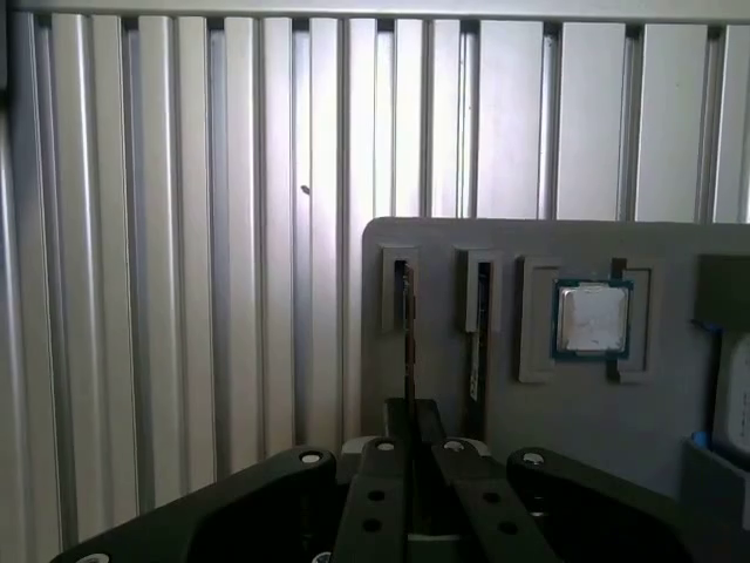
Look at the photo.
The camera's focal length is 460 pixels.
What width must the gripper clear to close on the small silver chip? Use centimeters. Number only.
3.2
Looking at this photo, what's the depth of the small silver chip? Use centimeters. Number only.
20.9
